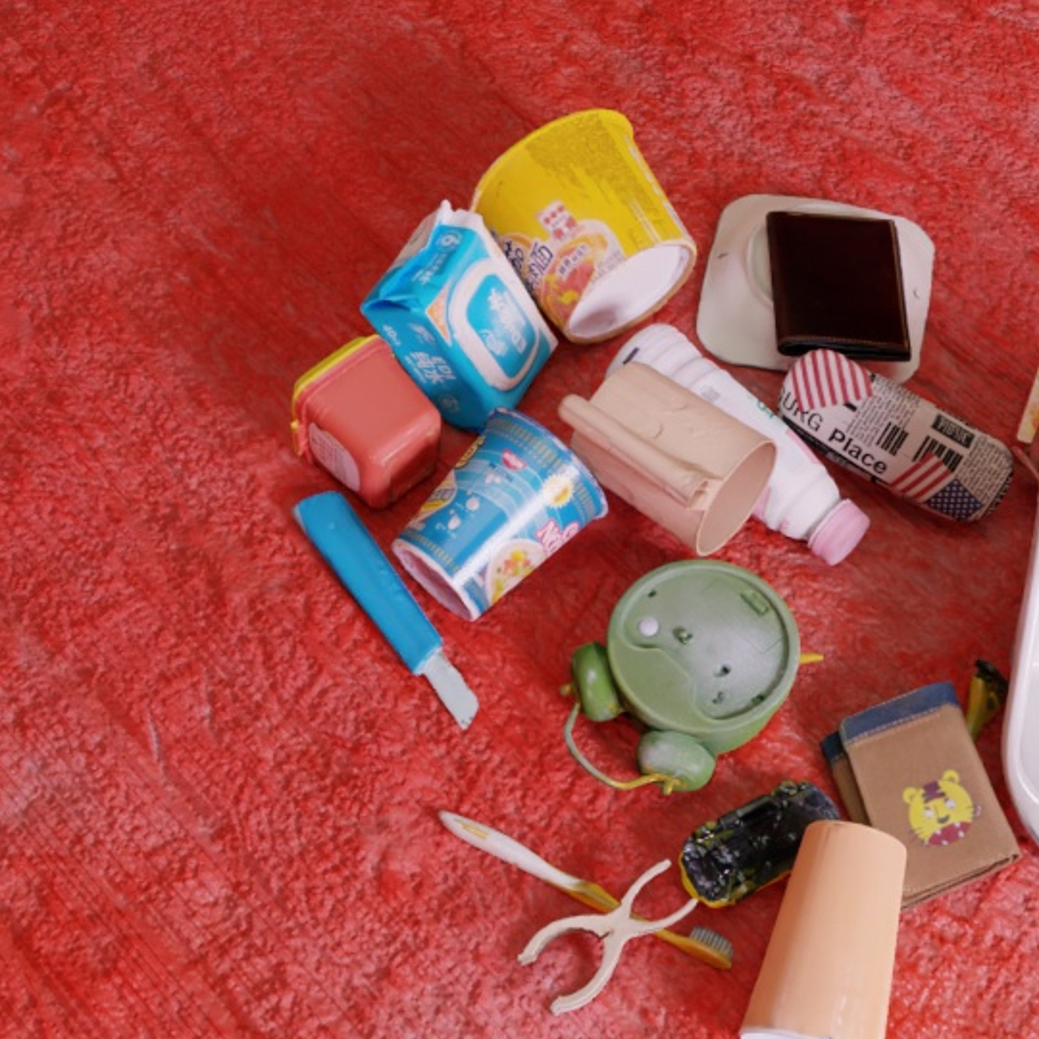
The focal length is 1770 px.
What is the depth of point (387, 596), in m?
1.09
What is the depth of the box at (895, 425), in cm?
115.9
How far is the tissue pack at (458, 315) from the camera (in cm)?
116.0
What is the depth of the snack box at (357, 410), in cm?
113.2
